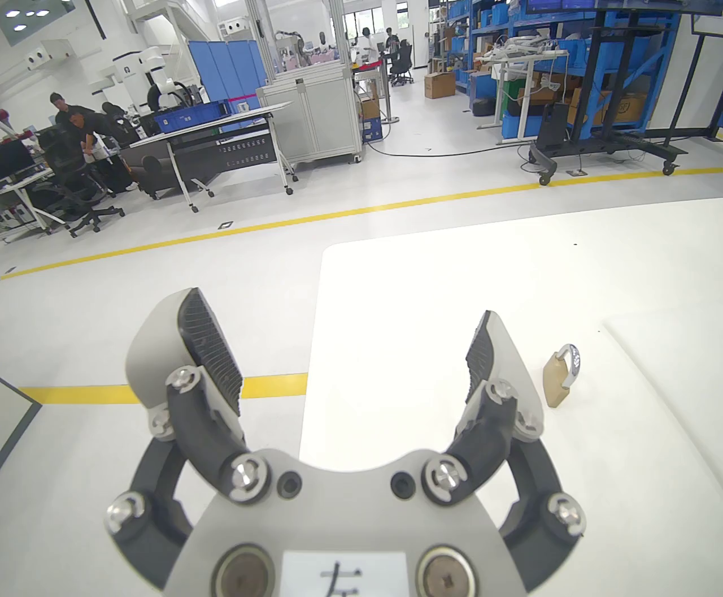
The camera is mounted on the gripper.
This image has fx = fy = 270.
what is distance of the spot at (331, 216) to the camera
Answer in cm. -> 210.7 cm
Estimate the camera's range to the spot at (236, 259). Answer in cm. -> 187.4 cm
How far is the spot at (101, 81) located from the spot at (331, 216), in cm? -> 329.5 cm
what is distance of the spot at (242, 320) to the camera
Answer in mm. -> 1432 mm
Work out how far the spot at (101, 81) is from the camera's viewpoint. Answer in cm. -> 273.4 cm
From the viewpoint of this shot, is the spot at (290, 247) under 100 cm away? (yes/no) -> no
